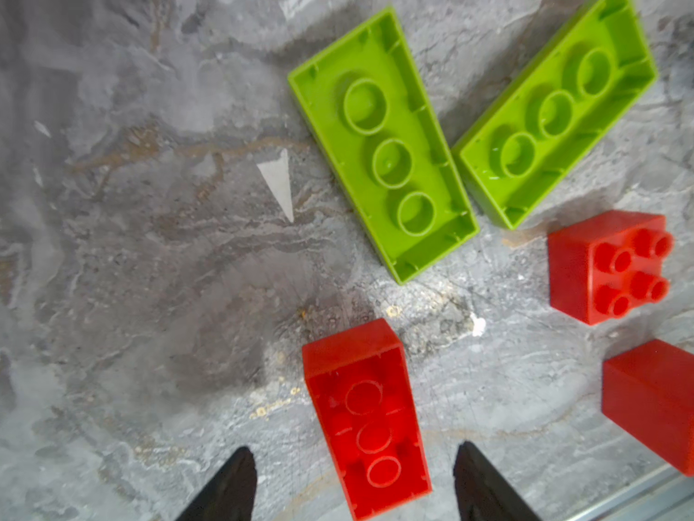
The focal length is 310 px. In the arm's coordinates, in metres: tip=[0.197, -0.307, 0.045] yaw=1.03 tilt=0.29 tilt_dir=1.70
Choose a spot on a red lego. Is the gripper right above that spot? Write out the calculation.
Red lego: at (352, 362)
Going straight down, the gripper lands at: (348, 434)
Error right in the picture: about 0.002 m
Error up in the picture: about 0.024 m
Picture right, in the arm's axes = (cos(yaw), sin(yaw)) = (cos(1.03), sin(1.03)) = (0.515, 0.857)
Picture up, in the arm's axes = (-sin(yaw), cos(yaw)) = (-0.857, 0.515)
Move = error right * picture right + error up * picture up = 0.002 * (0.515, 0.857) + 0.024 * (-0.857, 0.515) = (-0.020, 0.014) m
Goal = tip + move = (0.197, -0.307) + (-0.020, 0.014) = (0.177, -0.293) m
Distance to move = sqrt((-0.020)^2 + 0.014^2) = 0.024 m
Lined up (within 0.02 m)? 0.024 >= 0.02, so no
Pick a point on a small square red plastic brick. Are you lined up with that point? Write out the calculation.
Small square red plastic brick: at (607, 254)
Going straight down, the gripper lands at: (348, 434)
Error right in the picture: about 0.091 m
Error up in the picture: about 0.053 m
Picture right, in the arm's axes = (cos(yaw), sin(yaw)) = (cos(1.03), sin(1.03)) = (0.515, 0.857)
Picture up, in the arm's axes = (-sin(yaw), cos(yaw)) = (-0.857, 0.515)
Move = error right * picture right + error up * picture up = 0.091 * (0.515, 0.857) + 0.053 * (-0.857, 0.515) = (0.001, 0.105) m
Goal = tip + move = (0.197, -0.307) + (0.001, 0.105) = (0.198, -0.202) m
Distance to move = sqrt(0.001^2 + 0.105^2) = 0.105 m
Lined up (within 0.02 m)? 0.105 >= 0.02, so no
